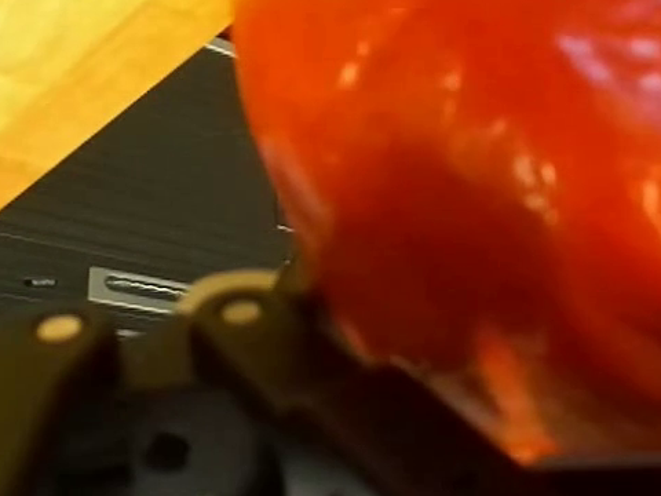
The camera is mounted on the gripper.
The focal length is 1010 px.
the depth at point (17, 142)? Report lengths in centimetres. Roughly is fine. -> It's 90 centimetres away.
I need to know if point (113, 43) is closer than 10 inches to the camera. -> No.
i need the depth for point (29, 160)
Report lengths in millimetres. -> Looks like 932 millimetres.
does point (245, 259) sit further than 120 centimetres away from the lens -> Yes.
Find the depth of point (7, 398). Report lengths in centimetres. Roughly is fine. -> Depth: 11 centimetres.
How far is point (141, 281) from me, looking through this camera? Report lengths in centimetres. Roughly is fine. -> That's 142 centimetres.
